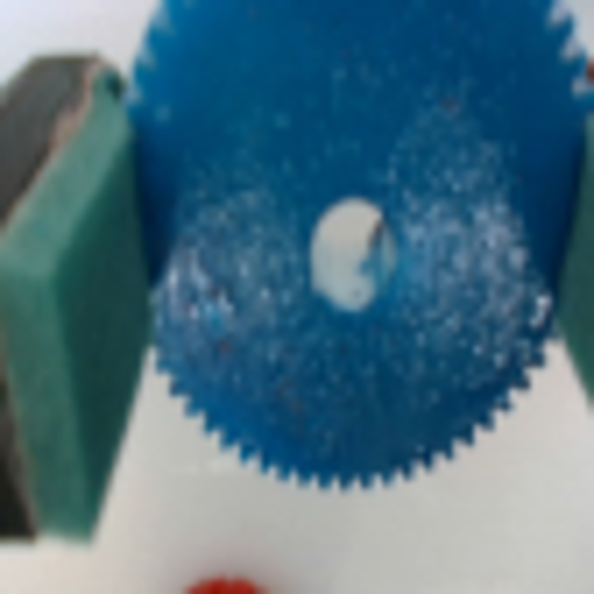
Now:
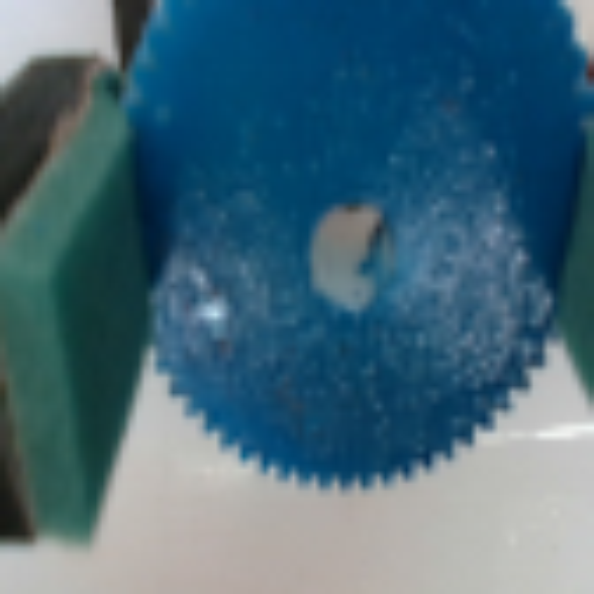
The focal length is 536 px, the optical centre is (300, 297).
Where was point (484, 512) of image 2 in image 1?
[490, 525]
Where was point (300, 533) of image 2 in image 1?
[322, 554]
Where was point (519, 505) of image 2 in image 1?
[522, 517]
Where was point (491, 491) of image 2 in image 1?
[497, 506]
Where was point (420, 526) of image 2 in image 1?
[433, 541]
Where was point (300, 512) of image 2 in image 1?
[321, 535]
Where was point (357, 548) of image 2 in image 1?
[374, 563]
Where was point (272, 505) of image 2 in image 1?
[294, 530]
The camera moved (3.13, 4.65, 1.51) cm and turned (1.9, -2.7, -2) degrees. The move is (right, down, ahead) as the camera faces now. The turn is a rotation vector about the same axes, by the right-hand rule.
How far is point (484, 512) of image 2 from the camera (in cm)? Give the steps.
In image 1: (490, 525)
Lens distortion: too large to triangulate
Estimated depth ≈ 41.2 cm
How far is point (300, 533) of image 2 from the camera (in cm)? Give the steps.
In image 1: (322, 554)
Lens distortion: too large to triangulate
Estimated depth ≈ 41.5 cm
